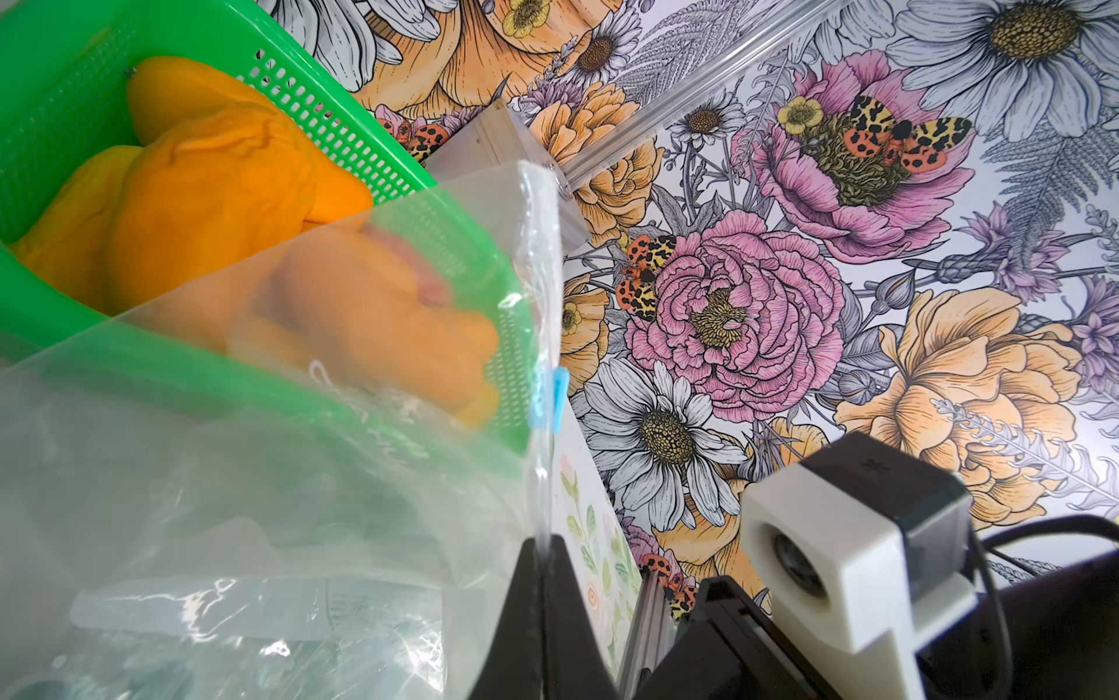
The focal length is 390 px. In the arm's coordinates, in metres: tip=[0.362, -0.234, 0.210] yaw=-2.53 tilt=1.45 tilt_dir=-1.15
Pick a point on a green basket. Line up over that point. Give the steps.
Green basket: pixel (111, 32)
Where the gripper would land: (142, 680)
Offset right in the image ≈ -0.190 m
Offset up in the image ≈ 0.206 m
Image right, in the arm's axes = (cos(yaw), sin(yaw)) = (cos(-2.53), sin(-2.53)) = (-0.819, -0.574)
Image up, in the arm's axes = (-sin(yaw), cos(yaw)) = (0.574, -0.819)
Move = offset right × image right + offset up × image up = -0.190 × (-0.819, -0.574) + 0.206 × (0.574, -0.819) = (0.274, -0.060) m
New position = tip + move = (0.362, -0.234) + (0.274, -0.060) = (0.636, -0.294) m
Distance to move = √(0.274² + (-0.060)²) = 0.280 m
Lined up before moving (within 0.02 m)? 0.280 ≥ 0.02, so no
